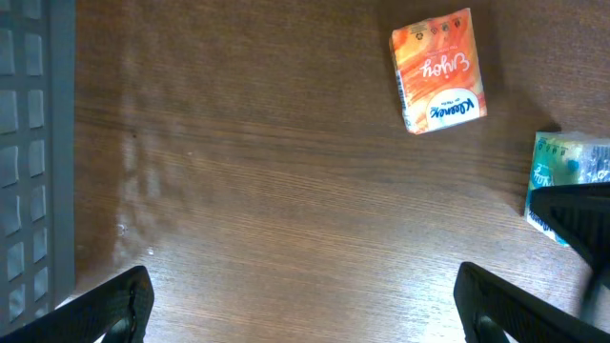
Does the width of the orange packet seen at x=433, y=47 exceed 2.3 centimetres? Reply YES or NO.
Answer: YES
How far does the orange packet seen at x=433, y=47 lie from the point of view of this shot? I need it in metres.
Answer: 0.211 metres from the camera.
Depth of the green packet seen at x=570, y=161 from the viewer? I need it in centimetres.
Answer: The camera is 21.1 centimetres from the green packet seen at x=570, y=161.
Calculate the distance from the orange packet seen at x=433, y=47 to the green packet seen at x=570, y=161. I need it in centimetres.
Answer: Somewhere around 12.3 centimetres.
